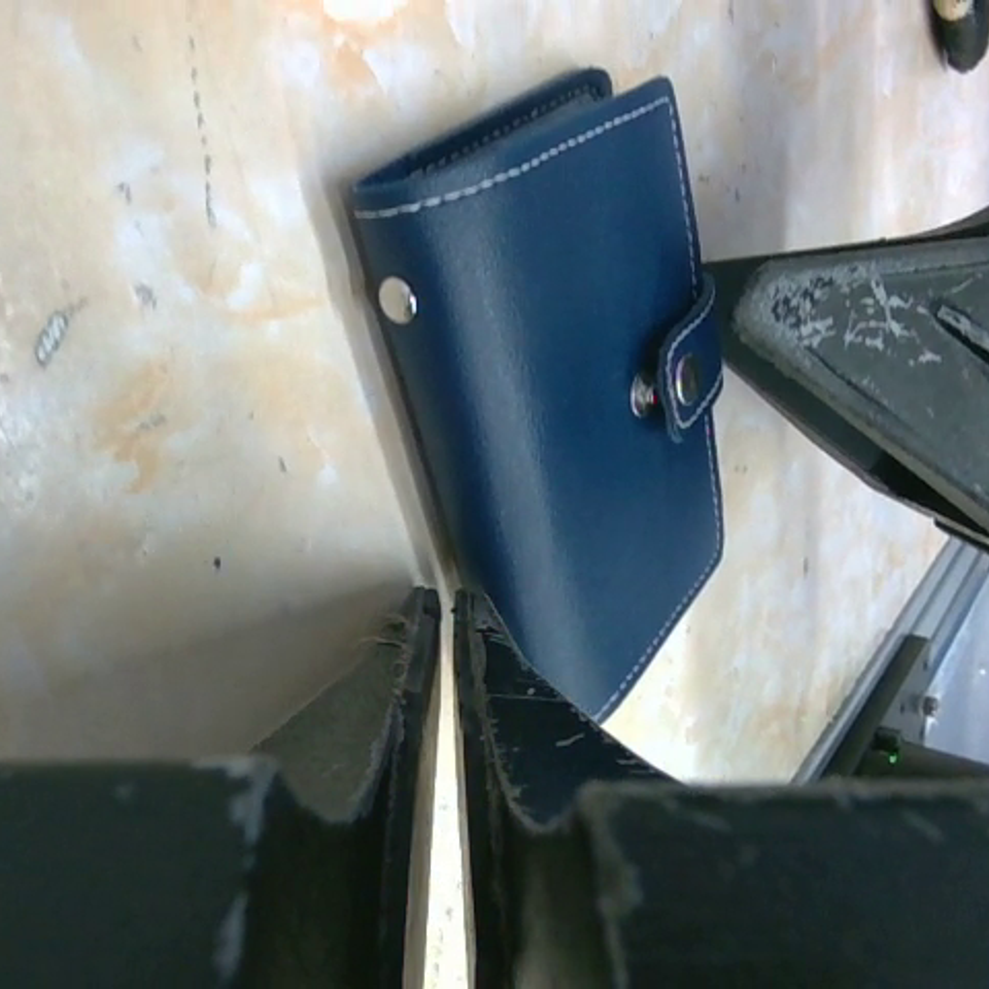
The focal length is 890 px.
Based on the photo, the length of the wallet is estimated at 11.0 cm.
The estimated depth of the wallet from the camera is 13.8 cm.
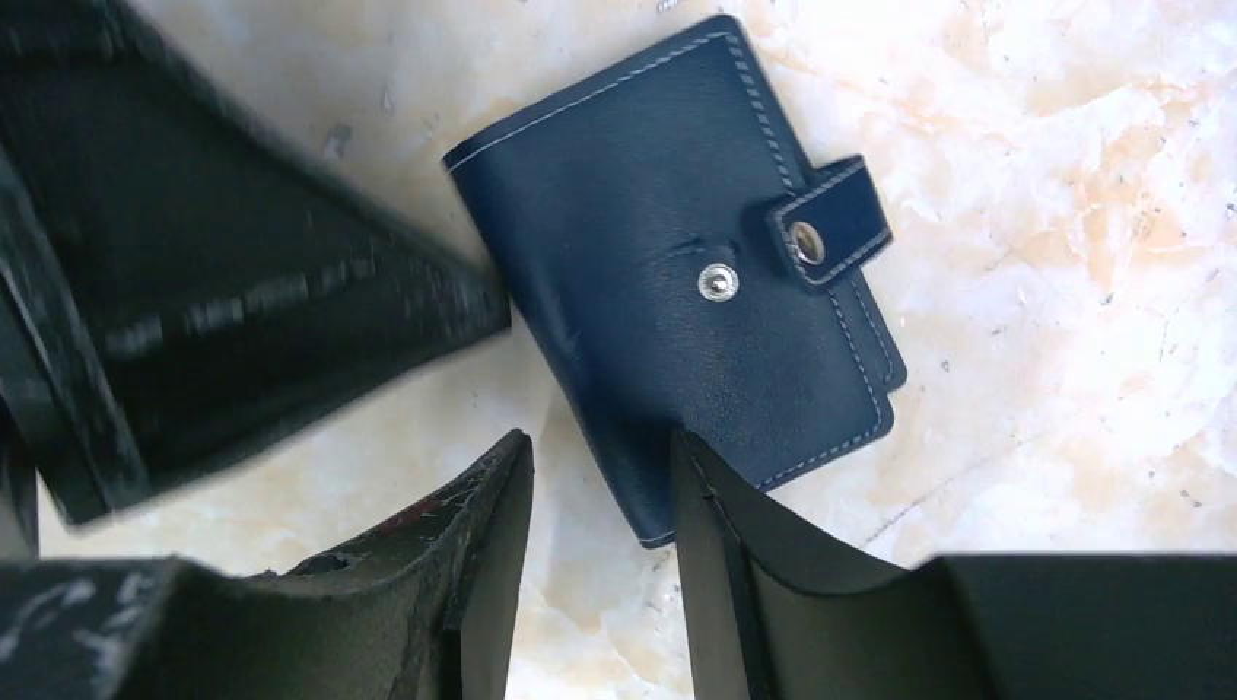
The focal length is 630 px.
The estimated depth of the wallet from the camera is 14.4 cm.
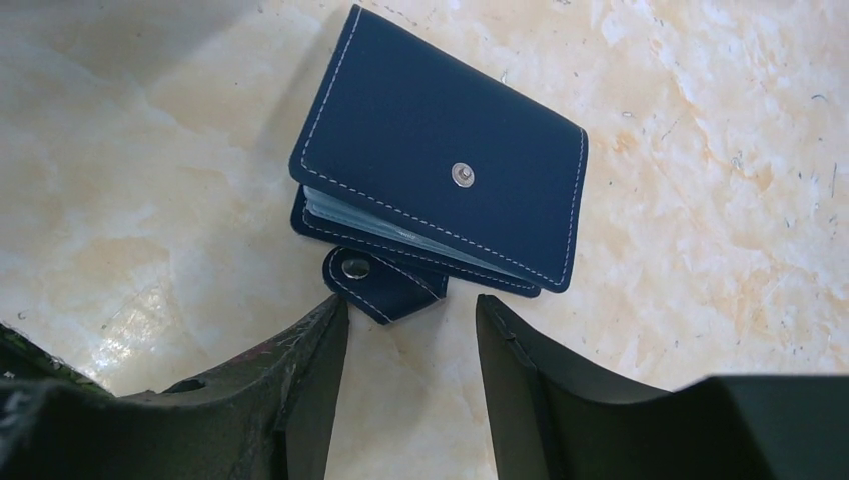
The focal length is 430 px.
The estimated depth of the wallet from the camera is 13.7 cm.
